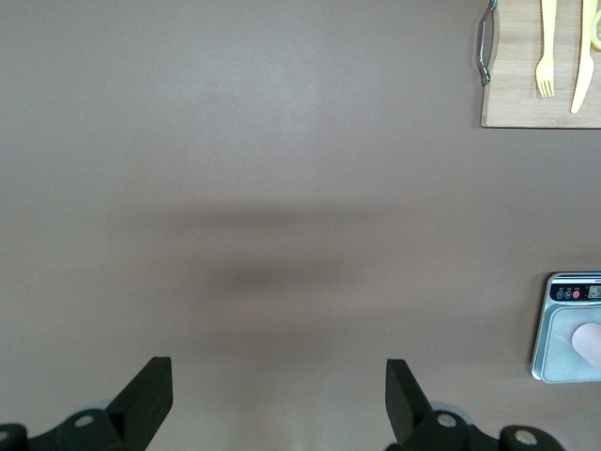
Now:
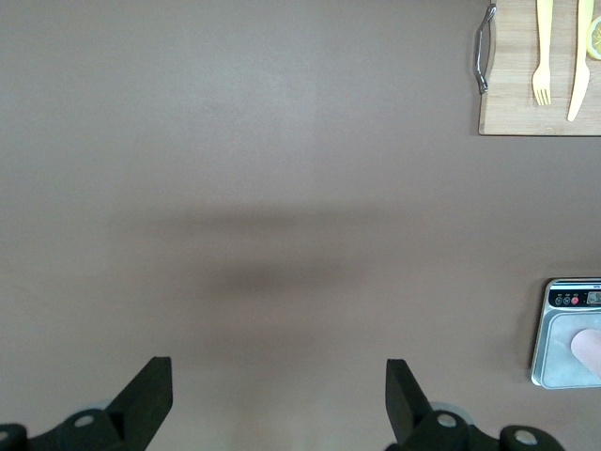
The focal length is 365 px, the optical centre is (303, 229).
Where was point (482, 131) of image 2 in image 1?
[484, 123]
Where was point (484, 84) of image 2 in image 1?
[486, 75]
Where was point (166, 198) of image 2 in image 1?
[166, 191]
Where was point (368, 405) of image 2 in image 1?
[368, 399]
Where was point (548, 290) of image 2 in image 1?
[550, 284]
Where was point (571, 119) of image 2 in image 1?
[574, 112]
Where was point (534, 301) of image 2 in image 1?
[536, 295]
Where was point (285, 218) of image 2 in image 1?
[285, 211]
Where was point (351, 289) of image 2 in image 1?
[352, 283]
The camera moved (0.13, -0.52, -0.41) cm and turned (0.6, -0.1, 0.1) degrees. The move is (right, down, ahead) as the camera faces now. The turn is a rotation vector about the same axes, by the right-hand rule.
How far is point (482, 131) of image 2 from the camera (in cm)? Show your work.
In image 1: (484, 123)
Lens distortion: small
Without the rotation = (484, 123) rotated by (-0.6, 0.1, -0.1) degrees = (484, 127)
Shift in y = 127 − 131 = -4 px, too small to triangulate
Depth ≈ 55.6 cm
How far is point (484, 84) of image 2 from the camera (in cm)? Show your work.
In image 1: (486, 75)
Lens distortion: small
Without the rotation = (486, 75) rotated by (-0.6, 0.1, -0.1) degrees = (486, 79)
Shift in y = 79 − 84 = -5 px, too small to triangulate
Depth ≈ 53.9 cm
